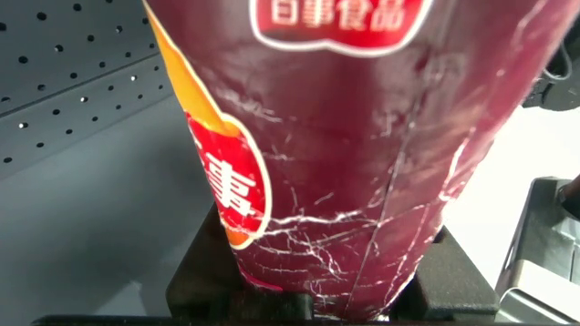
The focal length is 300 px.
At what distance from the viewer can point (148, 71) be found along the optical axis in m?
0.303

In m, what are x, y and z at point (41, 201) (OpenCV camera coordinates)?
(-0.215, 0.033, 0.254)

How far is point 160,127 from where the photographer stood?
0.321 m

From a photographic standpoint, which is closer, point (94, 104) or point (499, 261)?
point (94, 104)

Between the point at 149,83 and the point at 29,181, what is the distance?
0.461 feet

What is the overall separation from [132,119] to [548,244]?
1.874 ft

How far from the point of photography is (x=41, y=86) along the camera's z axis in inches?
9.49

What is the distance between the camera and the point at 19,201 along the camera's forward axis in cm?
25.1

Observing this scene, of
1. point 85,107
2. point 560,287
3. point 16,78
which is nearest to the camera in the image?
point 16,78

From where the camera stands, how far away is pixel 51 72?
0.237 m

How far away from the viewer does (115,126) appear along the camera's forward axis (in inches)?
12.30

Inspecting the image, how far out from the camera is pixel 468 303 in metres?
0.066

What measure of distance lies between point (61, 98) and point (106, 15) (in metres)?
0.080

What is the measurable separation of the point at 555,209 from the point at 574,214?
0.021 meters

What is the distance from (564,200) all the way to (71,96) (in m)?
0.653

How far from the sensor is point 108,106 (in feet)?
0.952

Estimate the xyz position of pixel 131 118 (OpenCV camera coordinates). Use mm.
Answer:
(-171, -48, 321)

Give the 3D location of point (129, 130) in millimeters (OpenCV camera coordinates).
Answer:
(-169, -34, 312)

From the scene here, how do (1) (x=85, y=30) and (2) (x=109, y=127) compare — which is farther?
(2) (x=109, y=127)

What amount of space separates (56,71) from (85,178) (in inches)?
3.76

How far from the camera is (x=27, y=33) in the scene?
0.697ft

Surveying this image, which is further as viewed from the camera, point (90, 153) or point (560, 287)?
point (560, 287)

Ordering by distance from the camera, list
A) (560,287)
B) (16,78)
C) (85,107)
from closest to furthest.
1. (16,78)
2. (85,107)
3. (560,287)
